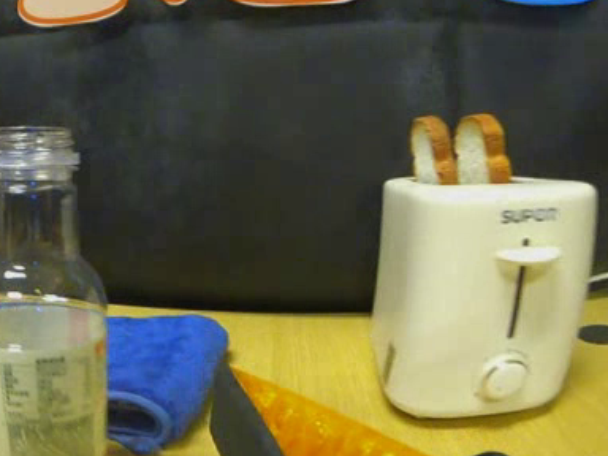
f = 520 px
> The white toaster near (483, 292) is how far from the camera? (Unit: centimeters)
Approximately 30.7cm.
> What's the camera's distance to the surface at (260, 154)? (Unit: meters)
Approximately 0.502m.
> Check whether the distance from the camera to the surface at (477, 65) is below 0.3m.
No.
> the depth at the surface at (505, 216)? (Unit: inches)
Approximately 11.7in.
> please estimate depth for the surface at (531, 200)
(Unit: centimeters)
Approximately 29.6cm.
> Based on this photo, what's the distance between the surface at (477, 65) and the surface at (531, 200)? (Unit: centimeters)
Approximately 25.7cm.
